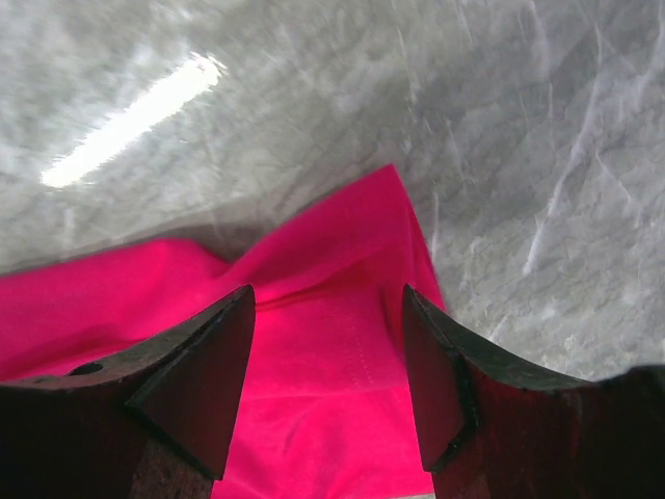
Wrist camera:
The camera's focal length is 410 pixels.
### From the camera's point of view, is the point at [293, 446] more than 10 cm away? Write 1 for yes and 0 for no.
1

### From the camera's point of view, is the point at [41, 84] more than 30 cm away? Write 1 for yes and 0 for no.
0

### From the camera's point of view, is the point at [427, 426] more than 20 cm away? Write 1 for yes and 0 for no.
0

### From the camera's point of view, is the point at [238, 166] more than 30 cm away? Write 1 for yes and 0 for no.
0

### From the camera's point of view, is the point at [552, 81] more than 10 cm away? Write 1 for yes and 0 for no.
1

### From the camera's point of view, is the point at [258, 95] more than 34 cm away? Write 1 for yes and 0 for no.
0

